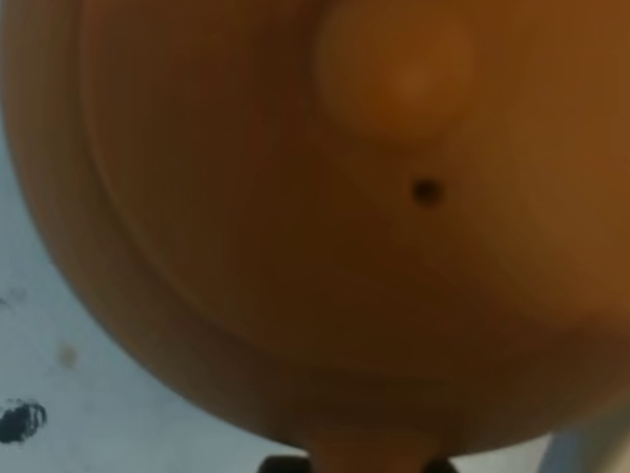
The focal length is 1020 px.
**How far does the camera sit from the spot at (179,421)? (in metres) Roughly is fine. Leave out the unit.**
0.17

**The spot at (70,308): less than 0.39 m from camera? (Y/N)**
Y

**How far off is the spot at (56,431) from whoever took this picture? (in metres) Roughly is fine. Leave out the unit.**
0.17

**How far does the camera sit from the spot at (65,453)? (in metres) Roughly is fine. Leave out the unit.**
0.17

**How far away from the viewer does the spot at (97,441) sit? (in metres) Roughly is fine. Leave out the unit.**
0.17

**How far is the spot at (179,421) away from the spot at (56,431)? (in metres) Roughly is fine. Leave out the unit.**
0.02

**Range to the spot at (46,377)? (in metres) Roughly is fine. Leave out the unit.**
0.17

